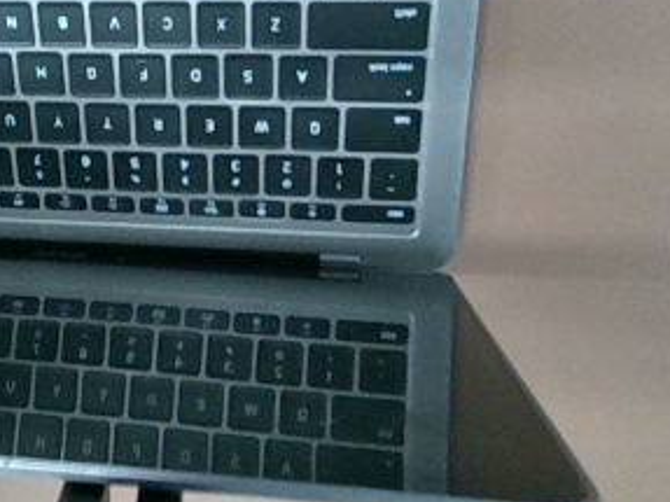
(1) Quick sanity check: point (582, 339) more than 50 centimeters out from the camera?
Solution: no
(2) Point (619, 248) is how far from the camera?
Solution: 35.1 centimeters
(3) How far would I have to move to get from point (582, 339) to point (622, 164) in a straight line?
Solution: 7.2 centimeters
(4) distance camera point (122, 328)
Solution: 23.9 centimeters
